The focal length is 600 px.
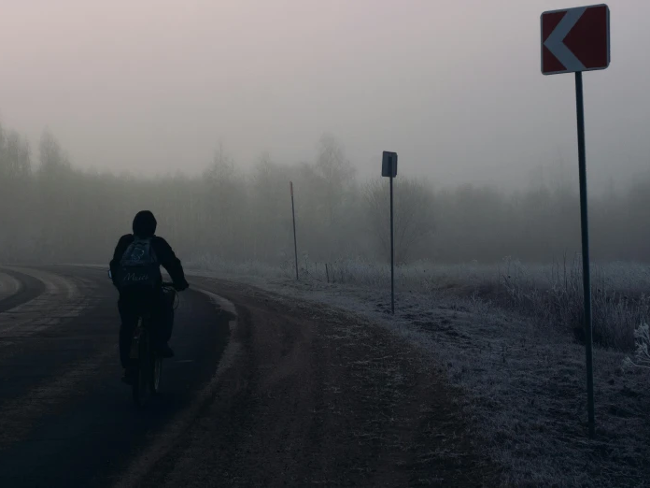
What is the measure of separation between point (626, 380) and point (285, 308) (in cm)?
841

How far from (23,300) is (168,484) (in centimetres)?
1426

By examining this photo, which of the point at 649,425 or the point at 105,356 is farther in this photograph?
the point at 105,356

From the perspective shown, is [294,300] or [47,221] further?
[47,221]

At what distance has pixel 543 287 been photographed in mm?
17280

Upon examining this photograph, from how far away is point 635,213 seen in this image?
69.8 metres

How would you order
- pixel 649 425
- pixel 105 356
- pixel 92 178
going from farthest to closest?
1. pixel 92 178
2. pixel 105 356
3. pixel 649 425

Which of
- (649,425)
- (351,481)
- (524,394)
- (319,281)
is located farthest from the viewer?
(319,281)

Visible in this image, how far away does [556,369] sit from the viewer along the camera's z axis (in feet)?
23.7

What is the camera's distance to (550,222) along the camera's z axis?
7169 cm

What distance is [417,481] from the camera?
4.12 meters

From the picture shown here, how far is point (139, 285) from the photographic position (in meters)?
5.98

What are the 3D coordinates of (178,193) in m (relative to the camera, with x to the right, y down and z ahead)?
(-18.71, -6.39, 77.33)

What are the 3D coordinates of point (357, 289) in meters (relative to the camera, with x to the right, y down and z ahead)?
(0.95, 1.33, 17.77)

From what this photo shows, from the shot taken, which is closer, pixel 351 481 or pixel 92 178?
pixel 351 481

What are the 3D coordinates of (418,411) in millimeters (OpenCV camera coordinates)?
(892, 1594, 5748)

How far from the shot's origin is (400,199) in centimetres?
4604

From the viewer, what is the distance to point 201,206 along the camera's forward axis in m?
75.1

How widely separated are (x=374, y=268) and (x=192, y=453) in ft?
60.4

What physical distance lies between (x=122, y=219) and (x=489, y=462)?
70560 millimetres

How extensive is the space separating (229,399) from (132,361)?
3.48ft

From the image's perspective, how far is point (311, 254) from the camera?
5837 centimetres

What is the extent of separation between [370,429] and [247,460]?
1204 mm
